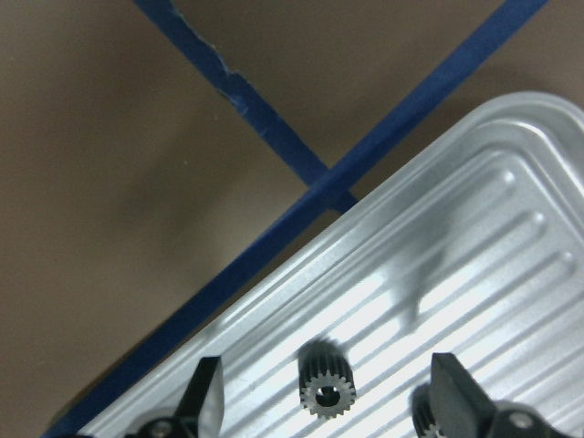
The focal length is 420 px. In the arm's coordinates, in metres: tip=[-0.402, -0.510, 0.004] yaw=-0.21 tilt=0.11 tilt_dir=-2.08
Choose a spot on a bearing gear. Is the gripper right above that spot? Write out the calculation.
Bearing gear: pixel (326, 388)
Going straight down, the gripper lands at: (325, 374)
Offset right in the image: about 0.000 m
Offset up in the image: about -0.007 m
Image right, in the arm's axes = (cos(yaw), sin(yaw)) = (cos(-0.21), sin(-0.21)) = (0.978, -0.208)
Image up, in the arm's axes = (-sin(yaw), cos(yaw)) = (0.208, 0.978)
Move = offset right * image right + offset up * image up = 0.000 * (0.978, -0.208) + (-0.007) * (0.208, 0.978) = (-0.001, -0.007) m
Goal = tip + move = (-0.402, -0.510) + (-0.001, -0.007) = (-0.403, -0.517) m
Distance to move = sqrt((-0.001)^2 + (-0.007)^2) = 0.007 m
Lined up (within 0.02 m)? 0.007 < 0.02, so yes
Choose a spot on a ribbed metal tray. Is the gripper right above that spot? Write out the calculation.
Ribbed metal tray: pixel (474, 229)
Going straight down, the gripper lands at: (325, 374)
Offset right in the image: about 0.055 m
Offset up in the image: about 0.055 m
Image right, in the arm's axes = (cos(yaw), sin(yaw)) = (cos(-0.21), sin(-0.21)) = (0.978, -0.208)
Image up, in the arm's axes = (-sin(yaw), cos(yaw)) = (0.208, 0.978)
Move = offset right * image right + offset up * image up = 0.055 * (0.978, -0.208) + 0.055 * (0.208, 0.978) = (0.065, 0.042) m
Goal = tip + move = (-0.402, -0.510) + (0.065, 0.042) = (-0.337, -0.468) m
Distance to move = sqrt(0.065^2 + 0.042^2) = 0.077 m
Lined up (within 0.02 m)? 0.077 >= 0.02, so no
